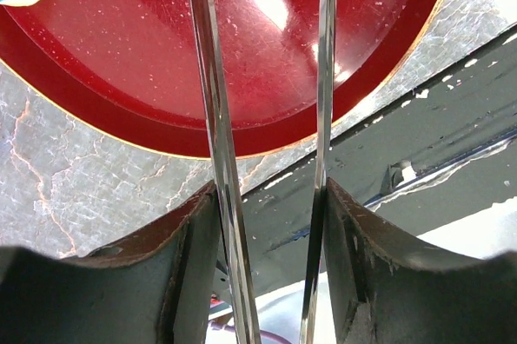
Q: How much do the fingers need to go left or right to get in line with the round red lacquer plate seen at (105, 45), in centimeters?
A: 11.6 cm to the left
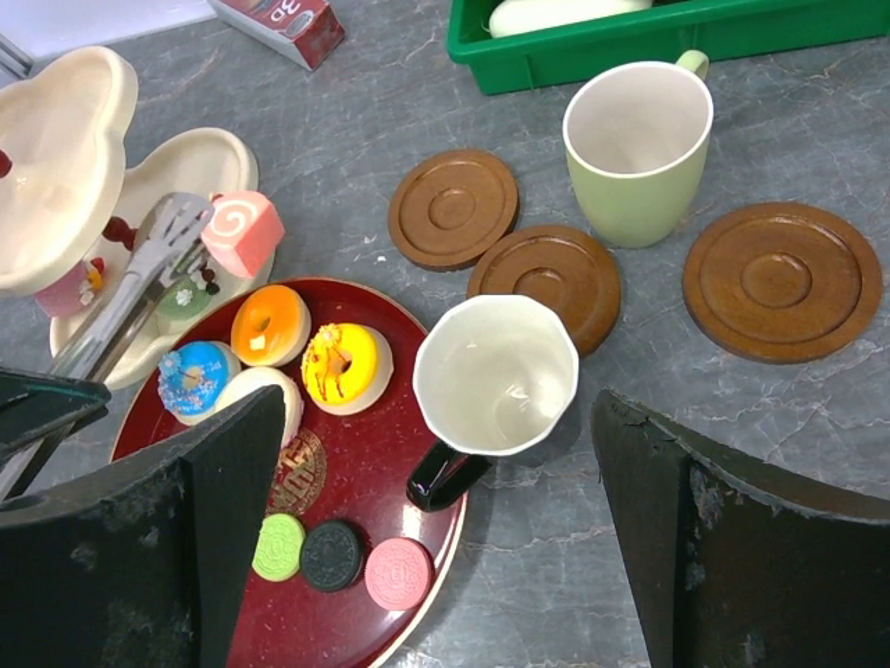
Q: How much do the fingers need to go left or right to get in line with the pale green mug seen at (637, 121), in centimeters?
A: 13.2 cm to the right
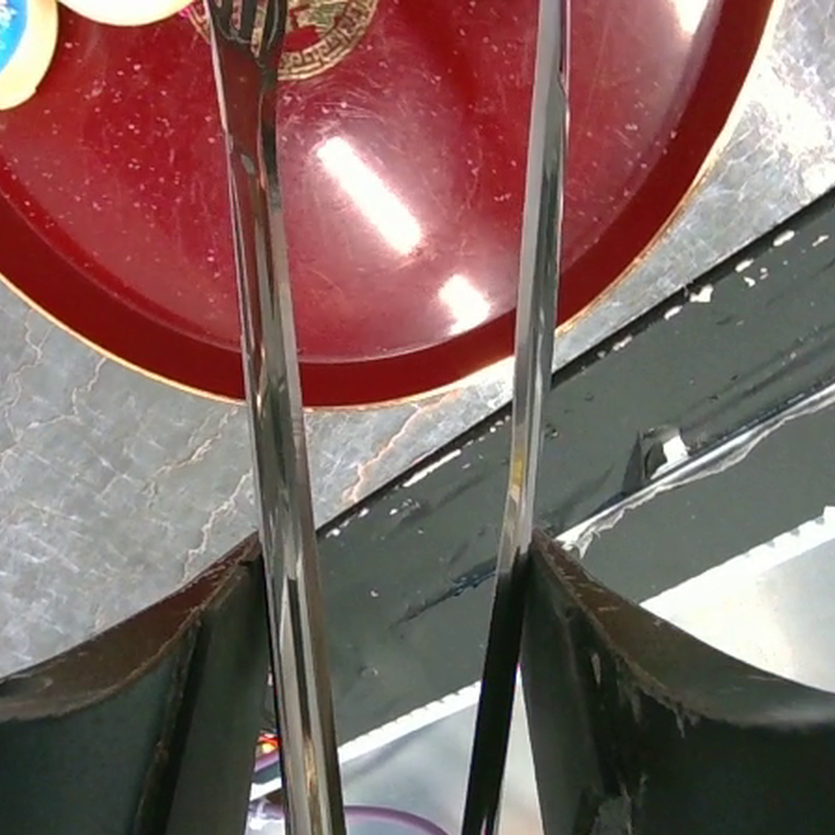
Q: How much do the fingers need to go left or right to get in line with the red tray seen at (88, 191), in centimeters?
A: 11.8 cm to the left
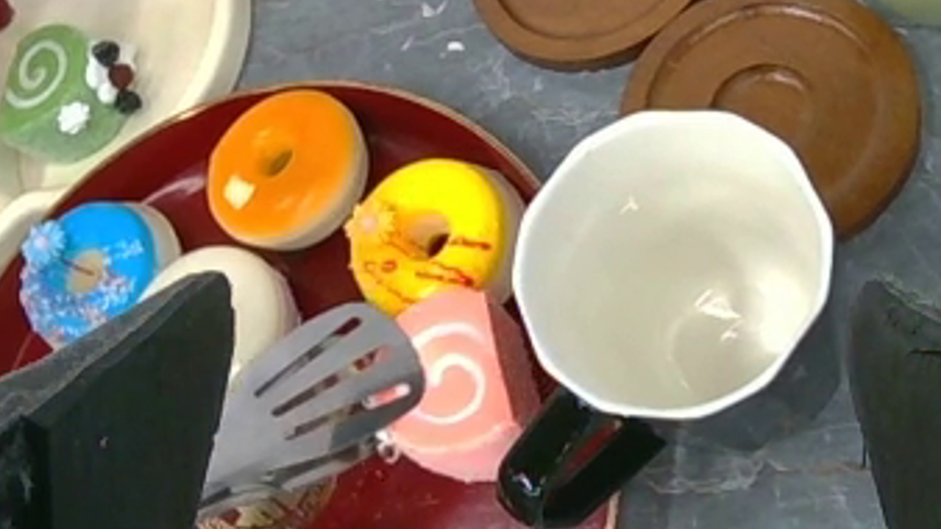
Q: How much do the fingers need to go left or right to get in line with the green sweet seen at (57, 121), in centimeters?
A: 21.5 cm to the left
